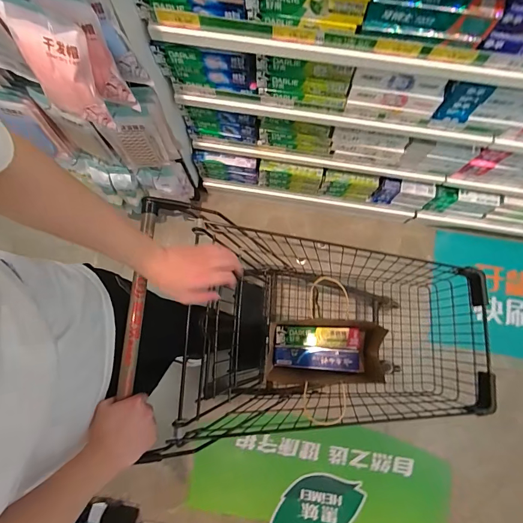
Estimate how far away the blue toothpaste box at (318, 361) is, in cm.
92.7
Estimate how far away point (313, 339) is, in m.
0.90
